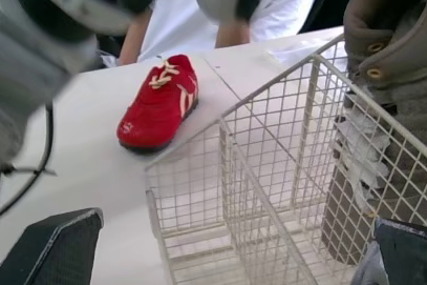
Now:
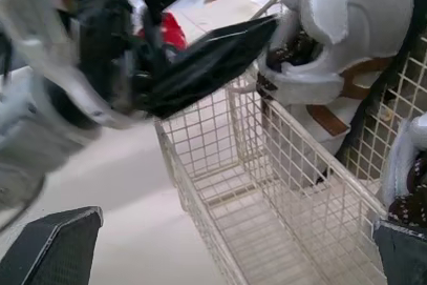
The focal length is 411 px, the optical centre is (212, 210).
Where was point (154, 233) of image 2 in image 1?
[126, 280]
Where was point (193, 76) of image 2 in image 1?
moved
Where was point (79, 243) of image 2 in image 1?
on the gripper
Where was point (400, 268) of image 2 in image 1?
on the gripper
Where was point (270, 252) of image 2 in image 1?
out of view
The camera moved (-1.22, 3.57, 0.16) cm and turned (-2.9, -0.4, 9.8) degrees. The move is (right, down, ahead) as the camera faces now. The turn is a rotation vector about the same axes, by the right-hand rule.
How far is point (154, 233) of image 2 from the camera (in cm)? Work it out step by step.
Same point in image 1: (126, 280)
Lens distortion: small
Without the rotation = (126, 280) rotated by (2.9, 0.4, -9.8) degrees = (141, 272)
Disparity in y = 272 - 233 = 39 px
Pixels from centre = 272 - 210 = 62 px
Depth = (focal length * move down - pixels from centre * move ahead) / disparity = (411 * 3.57 - 62 * 0.16) / 39 = (1467.27 - 9.92) / 39 = 1457.35 / 39 = 37.4 cm
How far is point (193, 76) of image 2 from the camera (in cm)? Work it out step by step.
Same point in image 1: it moved, so can't triangulate
Depth by eye: about 22.1 cm
